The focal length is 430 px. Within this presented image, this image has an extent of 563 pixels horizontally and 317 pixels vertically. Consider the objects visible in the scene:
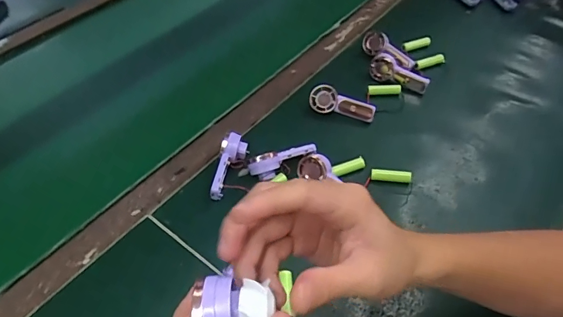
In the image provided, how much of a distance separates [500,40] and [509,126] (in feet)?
0.61

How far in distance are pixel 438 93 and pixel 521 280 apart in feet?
1.20

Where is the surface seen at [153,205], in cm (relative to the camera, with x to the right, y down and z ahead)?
(-15.8, 5.8, 53.2)

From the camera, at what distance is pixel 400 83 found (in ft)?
2.18

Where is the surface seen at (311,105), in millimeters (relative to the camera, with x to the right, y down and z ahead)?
(43, -76, 619)

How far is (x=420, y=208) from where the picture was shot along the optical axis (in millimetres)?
536

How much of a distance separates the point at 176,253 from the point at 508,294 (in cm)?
33.1

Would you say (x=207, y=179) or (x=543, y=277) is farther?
(x=207, y=179)

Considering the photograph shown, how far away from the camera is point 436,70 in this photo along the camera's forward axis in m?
0.69

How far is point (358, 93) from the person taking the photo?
0.67 meters

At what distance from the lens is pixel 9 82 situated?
1.20 meters

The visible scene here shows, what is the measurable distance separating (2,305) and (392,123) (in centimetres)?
52.0

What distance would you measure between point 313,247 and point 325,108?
35.4 centimetres

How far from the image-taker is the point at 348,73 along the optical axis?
2.235ft

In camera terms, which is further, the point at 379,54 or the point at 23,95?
the point at 23,95

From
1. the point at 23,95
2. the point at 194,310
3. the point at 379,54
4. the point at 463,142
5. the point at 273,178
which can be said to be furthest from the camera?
the point at 23,95

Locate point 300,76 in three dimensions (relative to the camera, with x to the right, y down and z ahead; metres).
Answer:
(0.031, -0.132, 0.696)

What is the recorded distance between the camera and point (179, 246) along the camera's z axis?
49.2 centimetres

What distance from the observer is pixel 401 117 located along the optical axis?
629 millimetres

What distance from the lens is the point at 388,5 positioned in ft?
2.69

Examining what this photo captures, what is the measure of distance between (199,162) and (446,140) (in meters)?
0.34

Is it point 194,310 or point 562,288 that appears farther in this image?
point 562,288

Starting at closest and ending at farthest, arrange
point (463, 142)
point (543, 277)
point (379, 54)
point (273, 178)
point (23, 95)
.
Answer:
point (543, 277), point (273, 178), point (463, 142), point (379, 54), point (23, 95)
